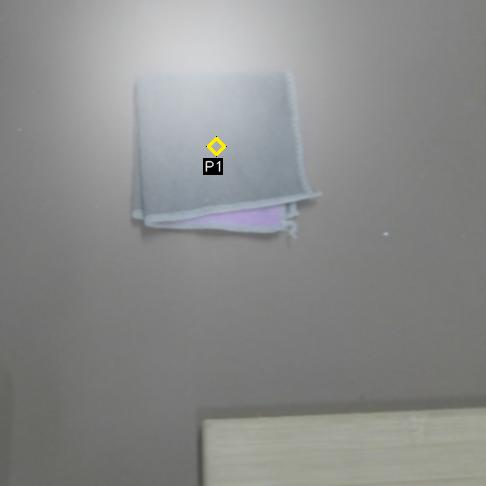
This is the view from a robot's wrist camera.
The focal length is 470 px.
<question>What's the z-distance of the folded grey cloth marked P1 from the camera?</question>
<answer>~353 millimetres.</answer>
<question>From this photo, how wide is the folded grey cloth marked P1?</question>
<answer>~129 millimetres.</answer>
